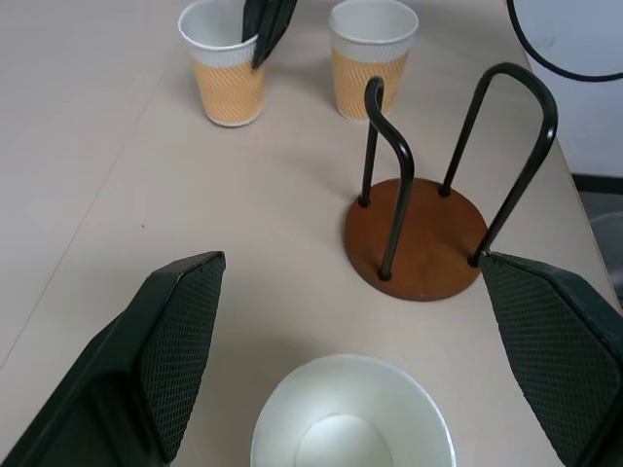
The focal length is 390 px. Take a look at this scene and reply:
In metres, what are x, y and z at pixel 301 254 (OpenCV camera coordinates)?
(-0.008, 0.014, 0.287)

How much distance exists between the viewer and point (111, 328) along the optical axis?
0.215ft

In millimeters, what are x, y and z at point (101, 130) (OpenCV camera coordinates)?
(-207, -103, 371)

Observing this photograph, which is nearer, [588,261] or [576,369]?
[576,369]

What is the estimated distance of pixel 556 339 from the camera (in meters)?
0.072

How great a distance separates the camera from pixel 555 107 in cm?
17.8

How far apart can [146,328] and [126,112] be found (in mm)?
385

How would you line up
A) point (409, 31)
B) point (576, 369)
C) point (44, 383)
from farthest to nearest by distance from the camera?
point (409, 31)
point (44, 383)
point (576, 369)

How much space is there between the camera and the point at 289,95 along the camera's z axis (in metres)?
0.383

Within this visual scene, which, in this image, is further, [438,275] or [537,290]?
[438,275]

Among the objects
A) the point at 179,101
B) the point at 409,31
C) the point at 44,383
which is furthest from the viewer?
the point at 179,101

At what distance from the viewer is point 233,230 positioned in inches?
11.82

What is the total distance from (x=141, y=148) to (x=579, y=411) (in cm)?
37.3

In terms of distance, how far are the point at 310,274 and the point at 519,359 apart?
0.650ft

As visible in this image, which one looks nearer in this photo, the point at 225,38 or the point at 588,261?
the point at 588,261

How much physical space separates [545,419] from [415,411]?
0.096 metres

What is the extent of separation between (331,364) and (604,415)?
0.121 metres

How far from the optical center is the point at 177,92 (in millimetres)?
395

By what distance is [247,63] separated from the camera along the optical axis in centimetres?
31.7

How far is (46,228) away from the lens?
0.312 meters

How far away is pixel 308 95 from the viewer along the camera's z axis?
0.382 metres

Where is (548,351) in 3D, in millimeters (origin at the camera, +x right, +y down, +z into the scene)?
(46, 23, 74)

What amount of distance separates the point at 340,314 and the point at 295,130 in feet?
0.601
